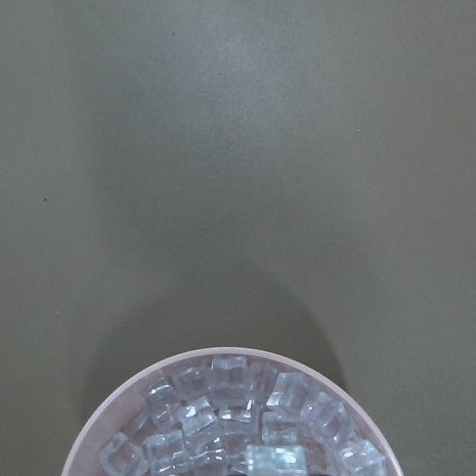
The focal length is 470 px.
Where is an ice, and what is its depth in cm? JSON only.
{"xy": [168, 456], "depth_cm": 30.4}
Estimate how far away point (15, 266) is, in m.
0.39
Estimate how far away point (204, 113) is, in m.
0.39
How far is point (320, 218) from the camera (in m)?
0.37
